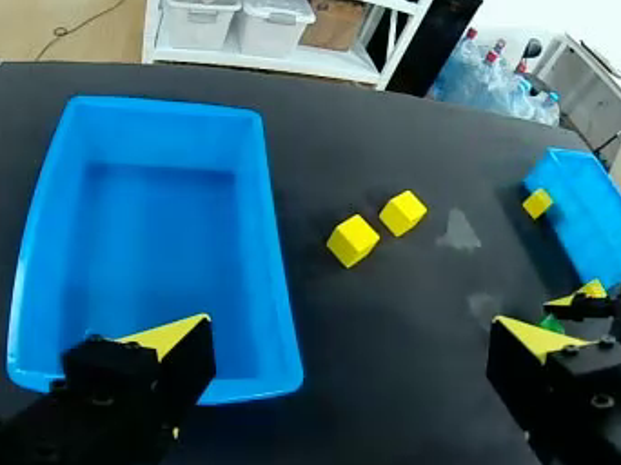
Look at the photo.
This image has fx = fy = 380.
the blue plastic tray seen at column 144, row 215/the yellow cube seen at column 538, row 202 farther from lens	yellow cube
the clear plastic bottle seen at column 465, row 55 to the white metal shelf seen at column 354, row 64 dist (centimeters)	62.7
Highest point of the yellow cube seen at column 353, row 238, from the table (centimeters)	2.9
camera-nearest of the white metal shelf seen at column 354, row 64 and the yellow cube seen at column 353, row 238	yellow cube
